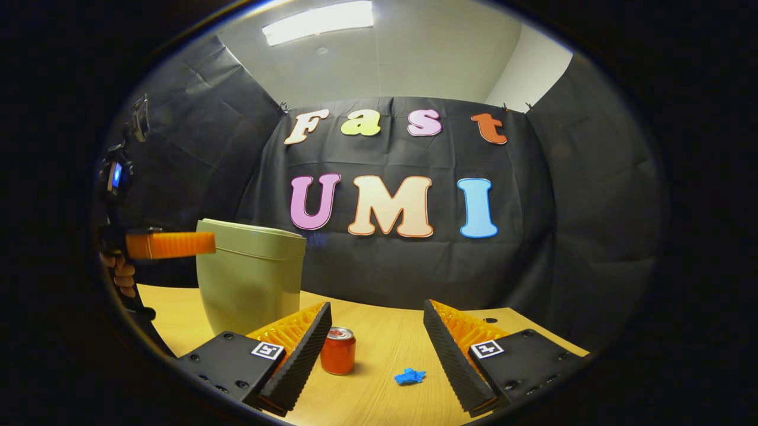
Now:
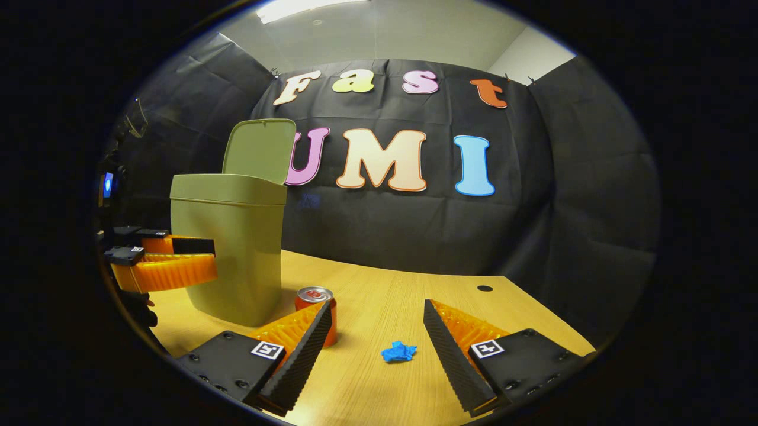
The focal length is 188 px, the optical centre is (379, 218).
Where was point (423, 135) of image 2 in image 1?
[428, 180]
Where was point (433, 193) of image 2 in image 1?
[439, 238]
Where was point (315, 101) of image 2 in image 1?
[325, 143]
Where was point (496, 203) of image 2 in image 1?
[499, 243]
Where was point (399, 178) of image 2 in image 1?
[407, 225]
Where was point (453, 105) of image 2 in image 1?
[456, 145]
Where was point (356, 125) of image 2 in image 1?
[365, 172]
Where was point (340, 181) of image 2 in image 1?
[351, 228]
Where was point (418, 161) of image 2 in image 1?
[425, 207]
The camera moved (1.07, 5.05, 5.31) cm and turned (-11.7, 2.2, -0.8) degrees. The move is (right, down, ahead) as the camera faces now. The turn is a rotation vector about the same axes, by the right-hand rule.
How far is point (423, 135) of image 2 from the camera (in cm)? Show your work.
Same point in image 1: (428, 180)
Lens distortion: too large to triangulate
Estimated depth ~ 71.1 cm
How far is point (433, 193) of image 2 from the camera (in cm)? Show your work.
Same point in image 1: (439, 238)
Lens distortion: small
Without the rotation = (439, 238) rotated by (11.7, -2.2, 0.8) degrees = (431, 200)
Parallax in y = 200 - 193 = 7 px, too small to triangulate
Estimated depth ~ 69.8 cm
